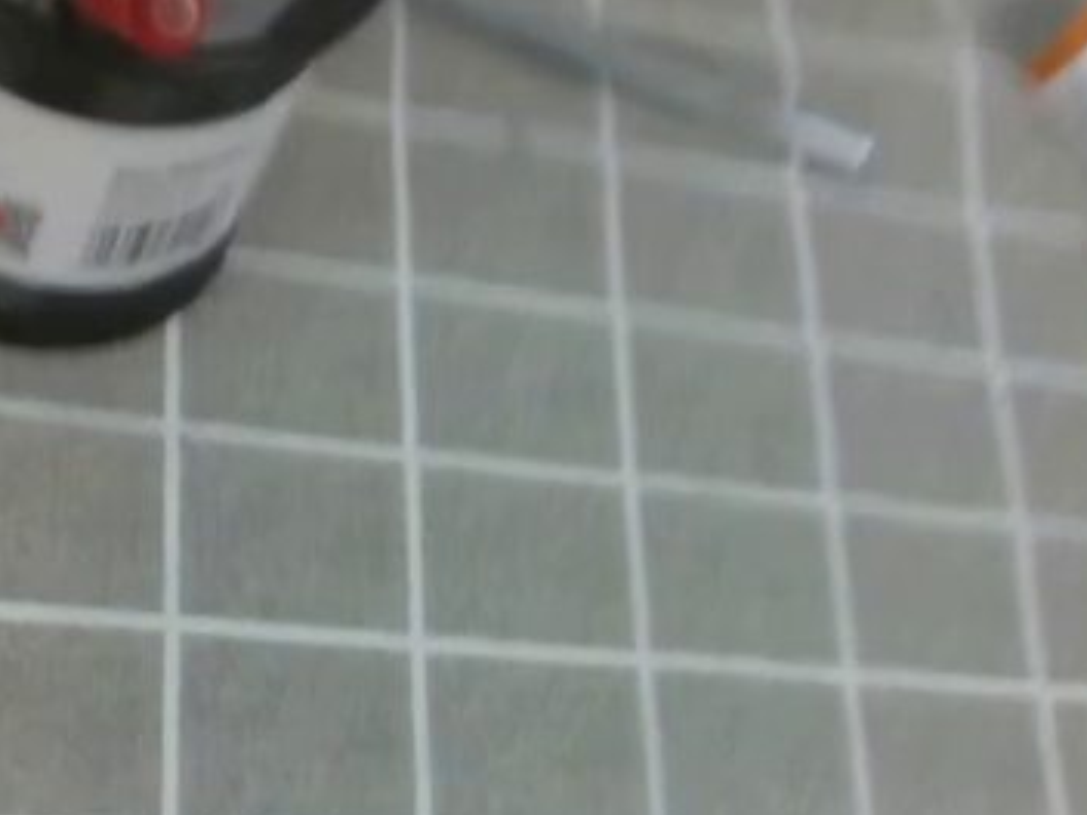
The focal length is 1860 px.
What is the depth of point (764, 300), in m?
0.412
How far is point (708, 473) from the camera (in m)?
0.393
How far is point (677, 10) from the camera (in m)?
0.431
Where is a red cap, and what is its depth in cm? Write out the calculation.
Location: (152, 1)
Endpoints: (75, 4), (208, 4)
Size in the image = 208 - 75 = 133 px
Real size ≈ 1.9 cm
Distance = focal length * real size / size in the image = 1860 * 1.9 / 133 = 26.6 cm
